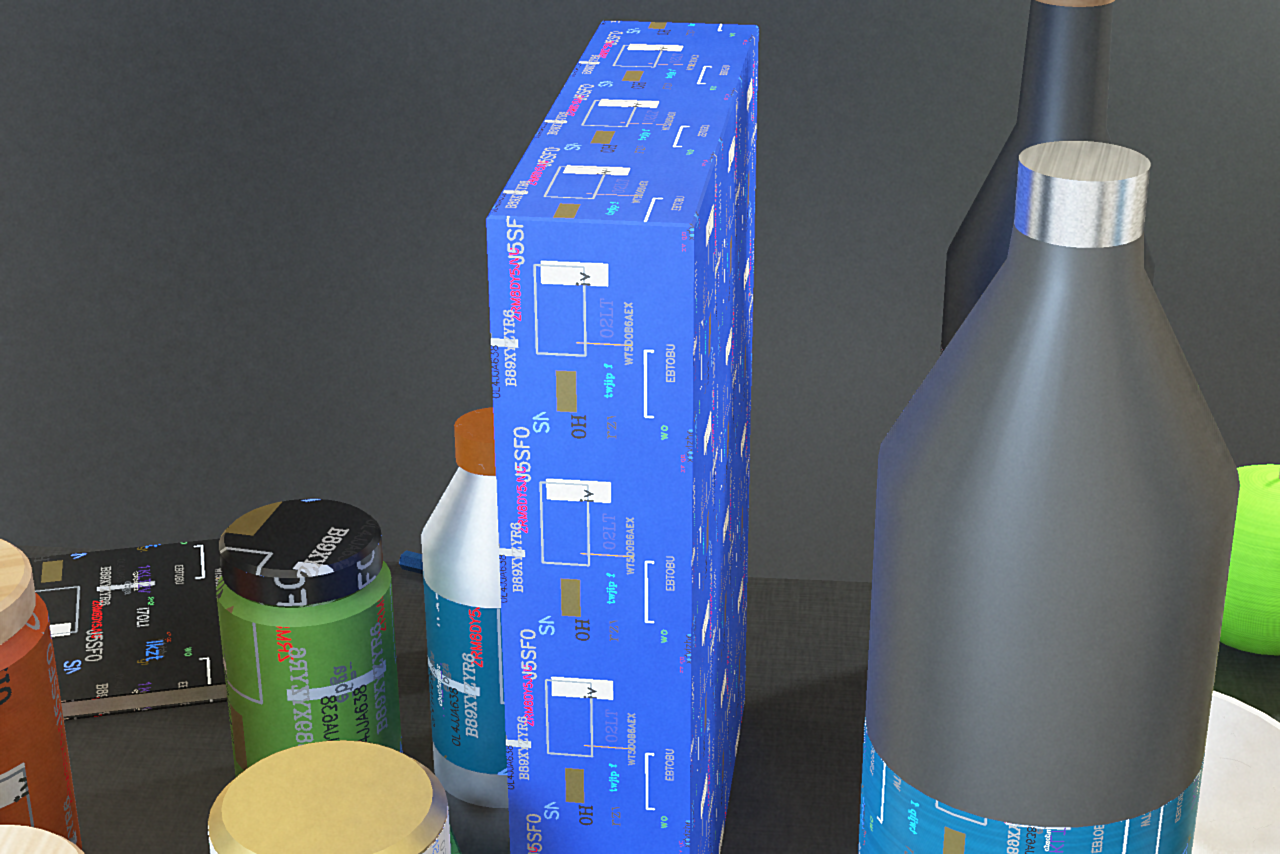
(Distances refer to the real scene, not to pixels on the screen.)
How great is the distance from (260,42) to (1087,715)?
0.805 meters

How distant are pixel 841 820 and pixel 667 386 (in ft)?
0.882

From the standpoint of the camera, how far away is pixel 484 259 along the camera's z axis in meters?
1.226

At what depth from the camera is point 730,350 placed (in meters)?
0.684

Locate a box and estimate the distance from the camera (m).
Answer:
(627, 442), 0.577 m

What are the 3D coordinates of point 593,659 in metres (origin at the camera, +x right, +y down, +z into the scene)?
(-0.013, 0.067, 0.608)

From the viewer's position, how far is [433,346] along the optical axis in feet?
4.110

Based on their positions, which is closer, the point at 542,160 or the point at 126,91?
the point at 542,160

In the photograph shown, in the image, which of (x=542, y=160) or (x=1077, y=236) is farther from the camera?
(x=542, y=160)

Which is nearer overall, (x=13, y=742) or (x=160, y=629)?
(x=13, y=742)

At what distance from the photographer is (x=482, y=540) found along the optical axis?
74.2 centimetres

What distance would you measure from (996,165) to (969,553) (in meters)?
0.303

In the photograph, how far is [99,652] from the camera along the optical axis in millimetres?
867

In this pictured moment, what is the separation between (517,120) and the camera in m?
1.187

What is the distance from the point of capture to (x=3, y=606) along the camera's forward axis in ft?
2.232

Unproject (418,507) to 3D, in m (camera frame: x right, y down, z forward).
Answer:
(-0.137, 0.050, 1.301)

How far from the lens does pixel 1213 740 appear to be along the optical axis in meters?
0.774

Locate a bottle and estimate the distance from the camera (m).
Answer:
(1050, 551), 0.482 m

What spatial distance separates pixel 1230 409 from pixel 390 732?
639 millimetres
